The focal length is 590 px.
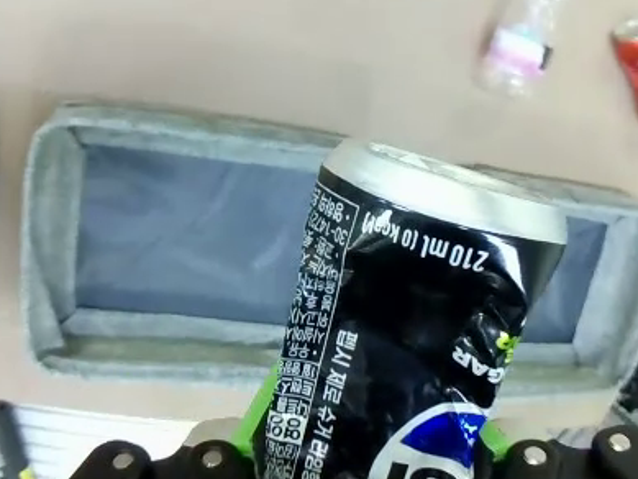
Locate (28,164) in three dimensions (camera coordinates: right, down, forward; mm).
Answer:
(-212, -54, 398)

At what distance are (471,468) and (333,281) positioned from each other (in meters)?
0.048

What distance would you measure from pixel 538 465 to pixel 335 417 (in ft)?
0.132

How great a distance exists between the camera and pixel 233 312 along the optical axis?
1.868 ft

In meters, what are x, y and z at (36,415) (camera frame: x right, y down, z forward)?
(-0.381, 0.240, 0.722)

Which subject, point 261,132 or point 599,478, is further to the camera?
point 261,132

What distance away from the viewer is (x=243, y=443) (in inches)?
4.48

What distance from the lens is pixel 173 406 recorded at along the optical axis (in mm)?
595

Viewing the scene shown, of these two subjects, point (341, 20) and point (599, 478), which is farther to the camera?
point (341, 20)

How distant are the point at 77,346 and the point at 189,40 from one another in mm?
290

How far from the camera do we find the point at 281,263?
56.5 cm

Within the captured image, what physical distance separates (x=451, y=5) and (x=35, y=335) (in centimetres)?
47.8

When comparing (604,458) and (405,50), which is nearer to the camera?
(604,458)

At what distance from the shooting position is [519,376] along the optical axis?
2.108 ft

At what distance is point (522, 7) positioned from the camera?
0.538m

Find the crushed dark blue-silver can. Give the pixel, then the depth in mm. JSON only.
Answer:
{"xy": [425, 302], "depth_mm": 101}

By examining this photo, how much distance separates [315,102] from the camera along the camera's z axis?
1.726ft

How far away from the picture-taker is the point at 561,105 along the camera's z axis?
587 millimetres
